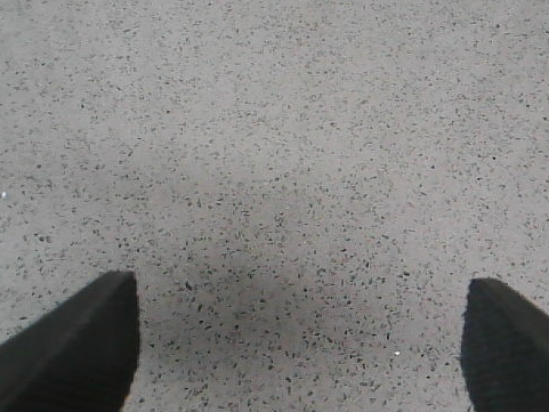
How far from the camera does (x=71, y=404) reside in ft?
0.295

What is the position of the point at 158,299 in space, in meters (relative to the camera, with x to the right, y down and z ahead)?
(-0.060, 0.048, 0.299)

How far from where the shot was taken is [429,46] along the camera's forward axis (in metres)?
0.393

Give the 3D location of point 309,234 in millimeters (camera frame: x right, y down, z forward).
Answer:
(20, 16, 318)

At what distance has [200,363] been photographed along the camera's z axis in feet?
0.930

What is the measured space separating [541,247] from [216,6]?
27.3 centimetres

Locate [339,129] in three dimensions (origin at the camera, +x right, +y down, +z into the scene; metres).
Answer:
(0.041, -0.049, 0.355)

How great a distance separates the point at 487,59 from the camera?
1.271 feet

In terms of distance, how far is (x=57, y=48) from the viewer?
0.383 meters

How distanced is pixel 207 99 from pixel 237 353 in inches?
6.47

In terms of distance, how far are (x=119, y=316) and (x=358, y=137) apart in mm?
266

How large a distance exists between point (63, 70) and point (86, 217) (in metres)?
0.113

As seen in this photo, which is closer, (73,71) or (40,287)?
(40,287)

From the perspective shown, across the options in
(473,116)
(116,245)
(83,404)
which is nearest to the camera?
(83,404)

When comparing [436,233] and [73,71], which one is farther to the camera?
[73,71]

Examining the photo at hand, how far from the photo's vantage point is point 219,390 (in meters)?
0.277

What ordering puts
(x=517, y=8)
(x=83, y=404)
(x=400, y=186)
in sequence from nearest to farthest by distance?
(x=83, y=404) < (x=400, y=186) < (x=517, y=8)

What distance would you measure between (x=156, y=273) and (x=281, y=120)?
0.124 meters

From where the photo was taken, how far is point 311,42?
39.1cm

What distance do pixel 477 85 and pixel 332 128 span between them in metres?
0.109

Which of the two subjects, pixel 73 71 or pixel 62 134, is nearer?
pixel 62 134

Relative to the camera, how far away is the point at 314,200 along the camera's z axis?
12.95 inches

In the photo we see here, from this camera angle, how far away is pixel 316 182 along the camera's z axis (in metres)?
0.335
